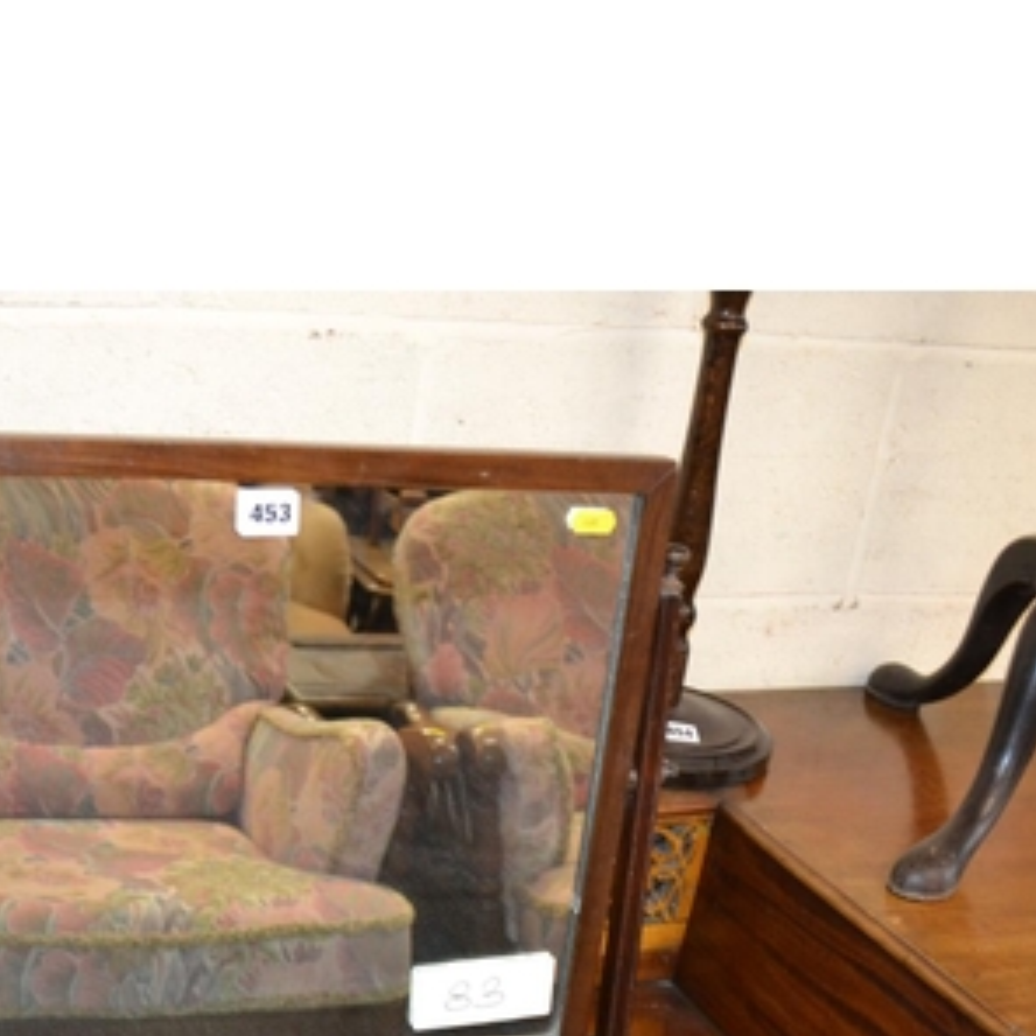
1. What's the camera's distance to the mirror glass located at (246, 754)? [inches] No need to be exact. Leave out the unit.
55
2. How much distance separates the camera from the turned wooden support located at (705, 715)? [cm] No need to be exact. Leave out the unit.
186
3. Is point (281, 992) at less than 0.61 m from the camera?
No
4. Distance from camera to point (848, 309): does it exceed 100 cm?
Yes
